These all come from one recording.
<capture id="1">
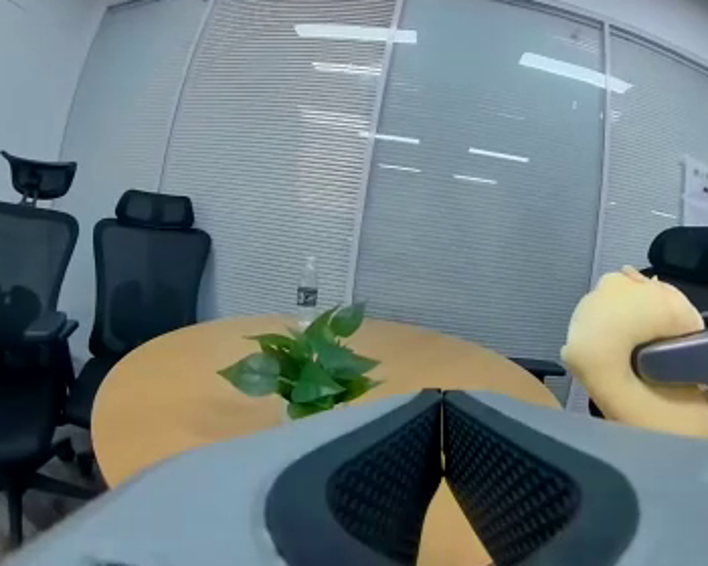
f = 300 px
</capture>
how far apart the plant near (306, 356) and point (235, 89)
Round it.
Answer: Roughly 5 feet in a straight line.
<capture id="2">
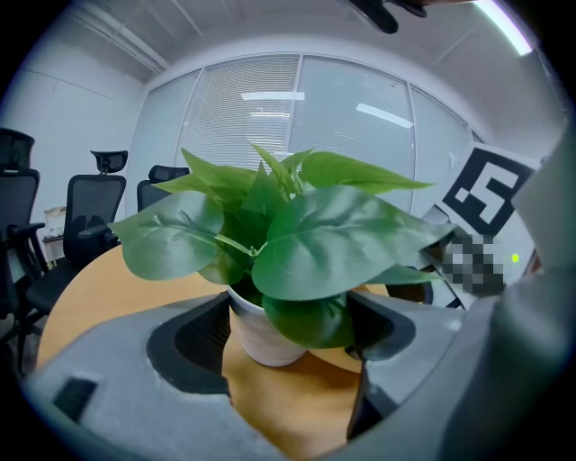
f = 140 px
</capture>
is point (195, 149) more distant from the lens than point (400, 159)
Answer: yes
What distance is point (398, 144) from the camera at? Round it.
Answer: Around 3 feet.
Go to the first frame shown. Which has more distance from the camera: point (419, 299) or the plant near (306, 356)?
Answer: I think point (419, 299).
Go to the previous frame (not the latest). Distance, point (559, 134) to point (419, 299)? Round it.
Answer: Roughly 3 feet in a straight line.
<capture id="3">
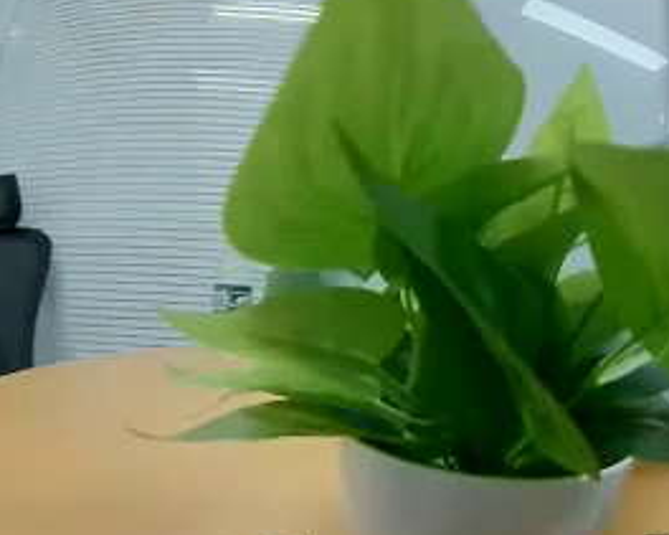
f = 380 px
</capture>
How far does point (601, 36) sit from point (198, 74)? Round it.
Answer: I'd say 4 feet.
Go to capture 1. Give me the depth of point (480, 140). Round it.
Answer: 4 feet from the camera.
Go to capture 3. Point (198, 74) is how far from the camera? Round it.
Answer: Roughly 4 feet.
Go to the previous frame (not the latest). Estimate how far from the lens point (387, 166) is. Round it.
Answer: I'd say 3 feet.
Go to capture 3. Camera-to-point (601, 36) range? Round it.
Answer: Roughly 3 feet.
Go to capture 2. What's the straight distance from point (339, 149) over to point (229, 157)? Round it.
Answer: approx 3 feet
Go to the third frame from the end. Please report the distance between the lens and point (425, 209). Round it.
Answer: 4 feet or so.
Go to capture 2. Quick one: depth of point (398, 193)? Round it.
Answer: It's roughly 3 feet from the lens.
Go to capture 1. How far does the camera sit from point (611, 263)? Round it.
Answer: 4 feet or so.
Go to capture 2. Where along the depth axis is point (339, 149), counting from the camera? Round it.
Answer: About 3 feet from the camera.
